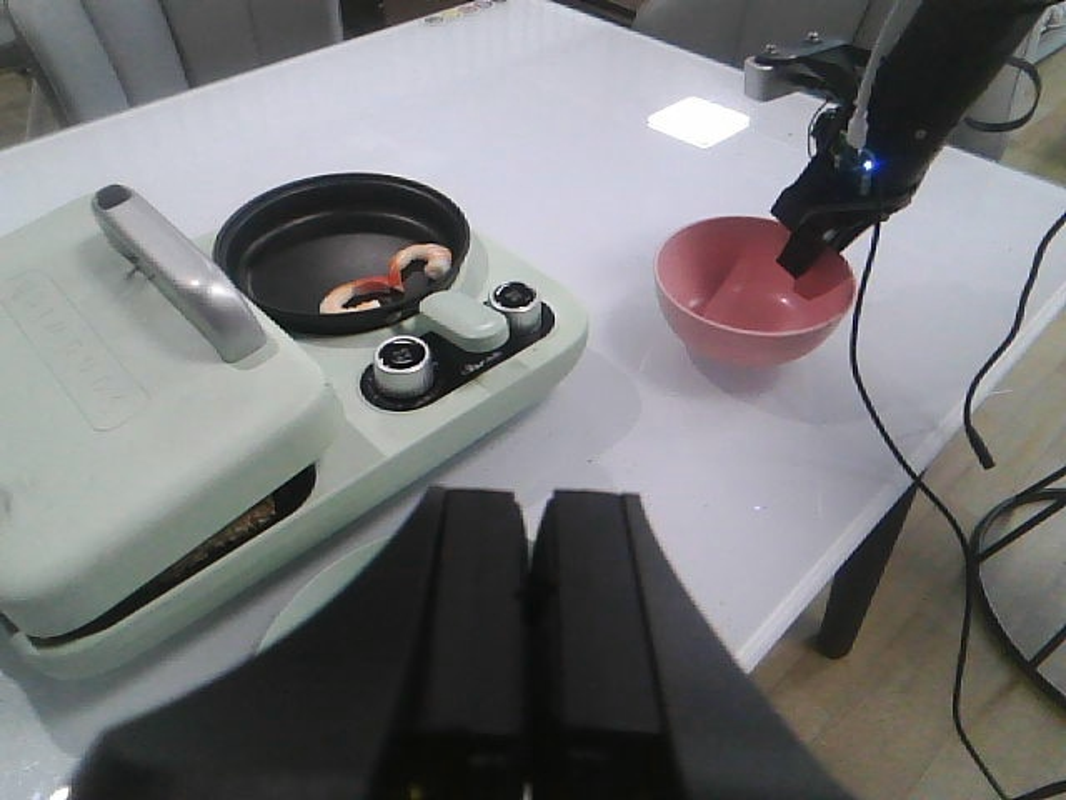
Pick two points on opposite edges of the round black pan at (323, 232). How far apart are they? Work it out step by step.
Physical size ≈ 16.3 cm
Edges: (214, 254), (465, 254)
Size in pixels = 465 − 214 = 251 px
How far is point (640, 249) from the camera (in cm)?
68.2
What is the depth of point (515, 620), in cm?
8.6
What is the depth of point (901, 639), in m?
1.298
